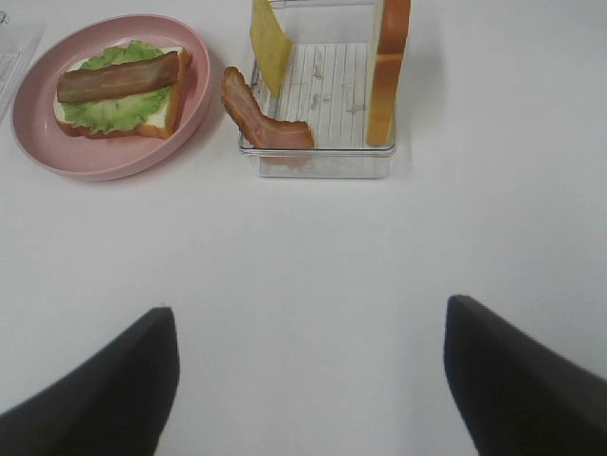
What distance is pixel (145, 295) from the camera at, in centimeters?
39.3 cm, roughly.
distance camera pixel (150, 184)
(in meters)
It's 0.445 m away.
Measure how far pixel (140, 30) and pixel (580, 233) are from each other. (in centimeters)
I get 47.4 cm.
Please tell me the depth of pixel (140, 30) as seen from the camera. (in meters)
0.525 m.
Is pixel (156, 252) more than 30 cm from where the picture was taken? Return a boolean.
True
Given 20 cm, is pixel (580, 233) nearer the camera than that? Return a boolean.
False
